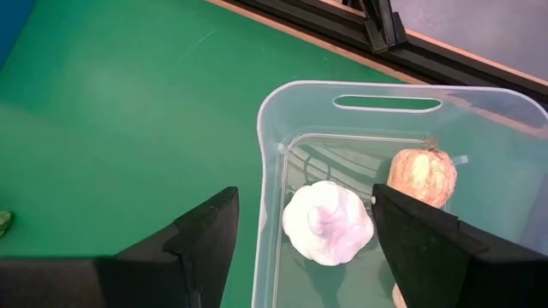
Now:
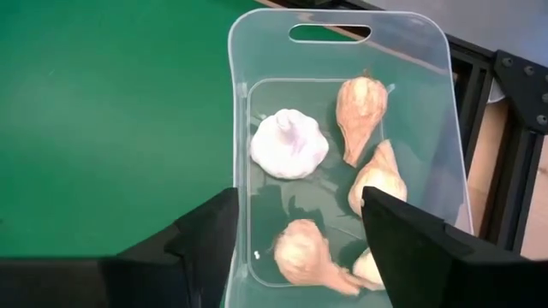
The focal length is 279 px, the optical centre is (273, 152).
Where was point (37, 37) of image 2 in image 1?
[86, 78]
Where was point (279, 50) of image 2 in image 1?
[323, 113]
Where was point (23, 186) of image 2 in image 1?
[63, 228]
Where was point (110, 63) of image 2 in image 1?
[148, 108]
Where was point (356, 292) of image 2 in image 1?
out of view
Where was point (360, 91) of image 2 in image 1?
[419, 171]
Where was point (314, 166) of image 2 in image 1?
[352, 255]
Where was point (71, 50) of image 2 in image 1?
[114, 93]
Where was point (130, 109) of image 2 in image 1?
[163, 159]
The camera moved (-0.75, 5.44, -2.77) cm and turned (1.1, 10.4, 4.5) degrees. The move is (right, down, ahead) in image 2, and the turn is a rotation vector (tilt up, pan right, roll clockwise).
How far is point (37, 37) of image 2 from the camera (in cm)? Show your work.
Same point in image 1: (86, 78)
Lens distortion: small
Without the rotation = (86, 78) rotated by (-1.1, -10.4, -4.5) degrees = (-4, 92)
Parallax in y = 92 - 37 = 55 px
Pixels from centre = 92 - 152 = -60 px
Depth = (focal length * move down - pixels from centre * move ahead) / parallax = (279 * 5.44 - (-60) * (-2.77)) / 55 = (1517.76 - 166.2) / 55 = 1351.56 / 55 = 24.6 cm
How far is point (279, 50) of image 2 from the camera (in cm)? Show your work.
Same point in image 1: (323, 113)
Lens distortion: small
Without the rotation = (323, 113) rotated by (-1.1, -10.4, -4.5) degrees = (269, 117)
Parallax in y = 117 - 50 = 67 px
Pixels from centre = 117 - 152 = -35 px
Depth = (focal length * move down - pixels from centre * move ahead) / parallax = (279 * 5.44 - (-35) * (-2.77)) / 67 = (1517.76 - 96.95) / 67 = 1420.81 / 67 = 21.2 cm
